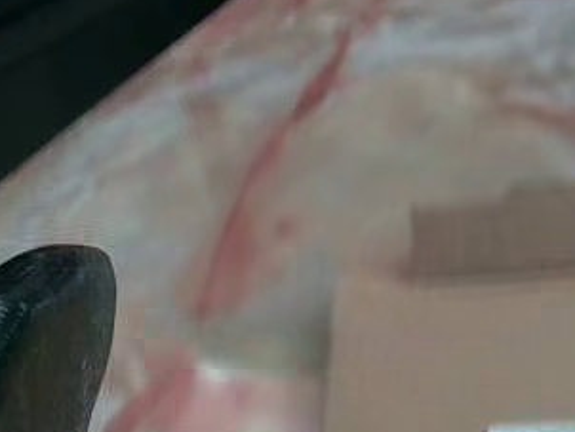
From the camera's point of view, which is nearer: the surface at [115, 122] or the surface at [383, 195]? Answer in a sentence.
The surface at [383, 195] is closest.

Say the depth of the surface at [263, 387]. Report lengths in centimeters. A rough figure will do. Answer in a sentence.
It's roughly 24 centimetres from the lens.

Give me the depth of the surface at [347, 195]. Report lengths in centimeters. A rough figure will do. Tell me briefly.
33 centimetres from the camera.

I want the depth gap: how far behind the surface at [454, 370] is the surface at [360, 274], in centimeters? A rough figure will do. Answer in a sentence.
It's 5 centimetres deeper.

